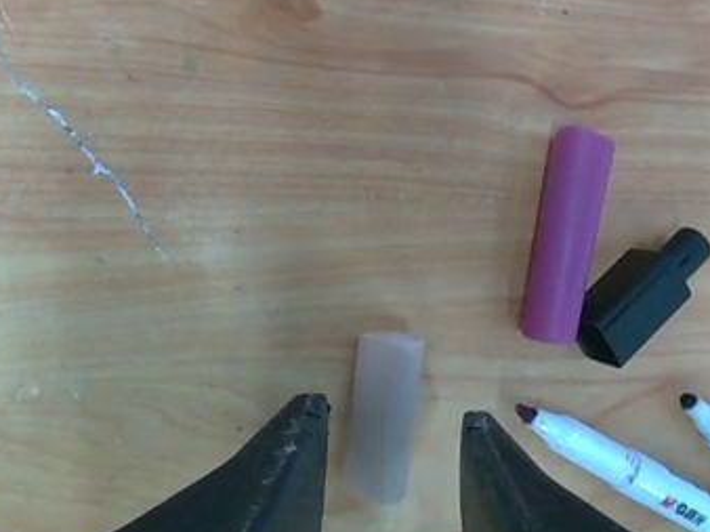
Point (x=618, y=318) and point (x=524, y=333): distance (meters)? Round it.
Roughly 0.02m.
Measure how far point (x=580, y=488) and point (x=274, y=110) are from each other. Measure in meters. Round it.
0.11m or so.
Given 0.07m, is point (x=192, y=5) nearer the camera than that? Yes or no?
no
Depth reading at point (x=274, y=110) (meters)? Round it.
About 0.14m from the camera.
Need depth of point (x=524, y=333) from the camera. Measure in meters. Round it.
Somewhere near 0.16m.
